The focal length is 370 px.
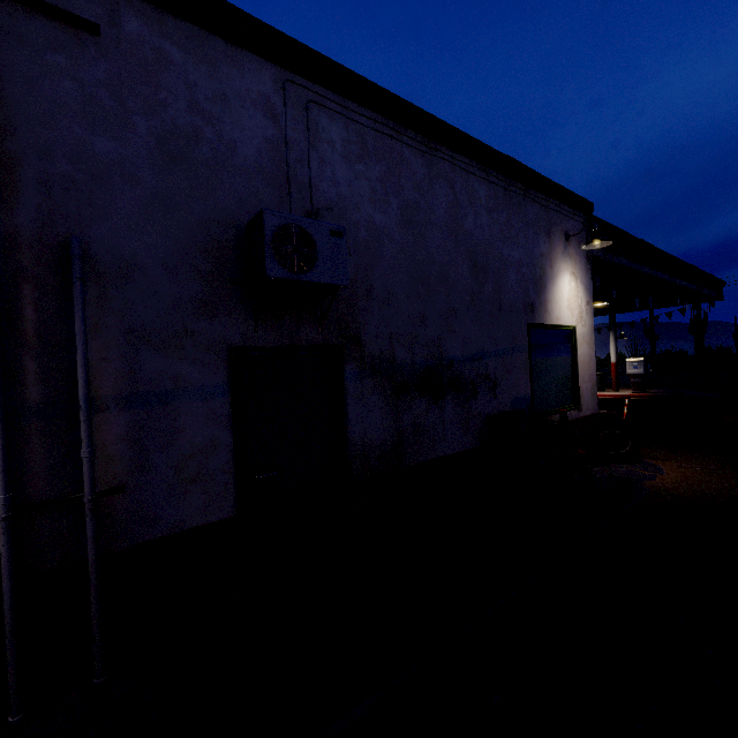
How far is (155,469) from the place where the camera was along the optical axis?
107 inches

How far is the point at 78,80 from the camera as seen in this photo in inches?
99.2

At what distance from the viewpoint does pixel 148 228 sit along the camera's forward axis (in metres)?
2.75

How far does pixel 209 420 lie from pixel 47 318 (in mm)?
1230

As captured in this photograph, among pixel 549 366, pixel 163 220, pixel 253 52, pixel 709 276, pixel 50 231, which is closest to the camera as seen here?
pixel 50 231

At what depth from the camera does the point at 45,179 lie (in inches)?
94.4

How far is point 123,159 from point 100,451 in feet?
6.84

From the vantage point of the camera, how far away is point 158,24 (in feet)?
9.28

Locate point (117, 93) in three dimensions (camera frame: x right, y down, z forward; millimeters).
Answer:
(-1811, -1977, 2652)

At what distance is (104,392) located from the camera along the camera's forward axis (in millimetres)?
2559

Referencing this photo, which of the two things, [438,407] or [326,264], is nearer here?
[326,264]

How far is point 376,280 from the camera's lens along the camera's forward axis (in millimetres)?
4078

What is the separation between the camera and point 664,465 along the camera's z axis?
21.0 ft

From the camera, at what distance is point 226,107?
3.13 meters

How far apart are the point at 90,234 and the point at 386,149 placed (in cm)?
314

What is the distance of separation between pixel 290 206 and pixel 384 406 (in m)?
2.23

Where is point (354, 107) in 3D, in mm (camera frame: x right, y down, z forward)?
(-155, -2802, 3959)

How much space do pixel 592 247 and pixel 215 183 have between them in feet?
21.4

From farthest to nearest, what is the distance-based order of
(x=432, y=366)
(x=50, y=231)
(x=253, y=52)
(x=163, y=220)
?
(x=432, y=366) > (x=253, y=52) > (x=163, y=220) > (x=50, y=231)

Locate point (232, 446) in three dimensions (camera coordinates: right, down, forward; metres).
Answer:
(-1.14, 0.65, 3.08)

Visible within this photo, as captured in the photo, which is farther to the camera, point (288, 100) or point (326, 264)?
point (288, 100)

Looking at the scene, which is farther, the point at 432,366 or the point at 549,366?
the point at 549,366

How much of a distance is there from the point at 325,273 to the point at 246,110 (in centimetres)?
161
